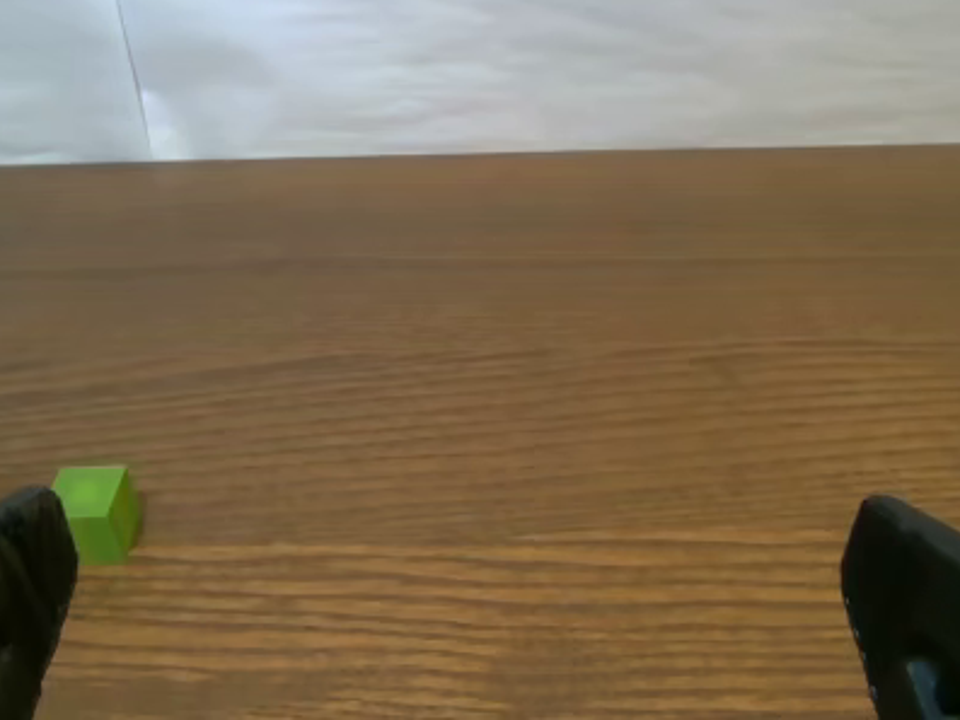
Please say whether the green cube at (x=95, y=489) lies to the right of the robot's hand.
A: Yes
B: No
=> B: No
Project the fingertip-to-green cube at (x=95, y=489) vector onto the approach axis: how long is it?
A: 281 mm
B: 86 mm
C: 156 mm
=> C: 156 mm
